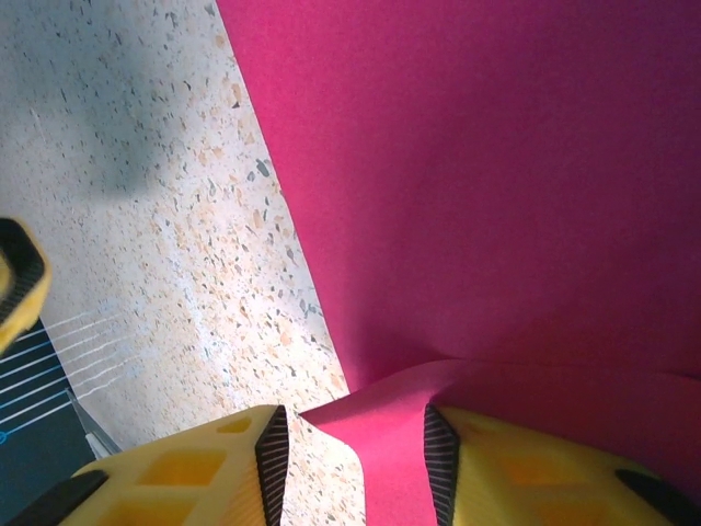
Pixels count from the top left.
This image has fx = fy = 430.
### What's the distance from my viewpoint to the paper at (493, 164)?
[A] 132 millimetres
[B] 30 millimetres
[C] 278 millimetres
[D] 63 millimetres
D

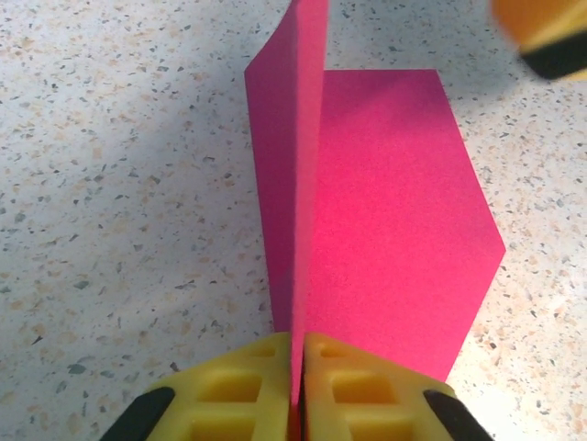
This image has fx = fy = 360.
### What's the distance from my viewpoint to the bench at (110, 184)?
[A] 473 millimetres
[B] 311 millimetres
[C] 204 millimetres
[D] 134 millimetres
D

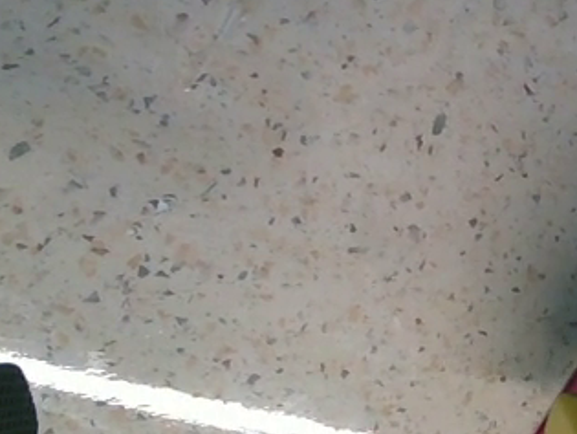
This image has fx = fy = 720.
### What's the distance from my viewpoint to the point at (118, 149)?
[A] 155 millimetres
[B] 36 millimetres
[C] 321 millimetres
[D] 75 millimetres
A

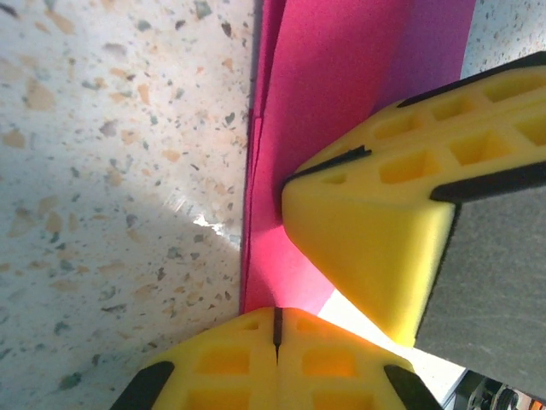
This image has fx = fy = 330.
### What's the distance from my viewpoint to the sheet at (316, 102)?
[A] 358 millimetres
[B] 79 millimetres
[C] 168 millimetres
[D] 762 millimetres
B

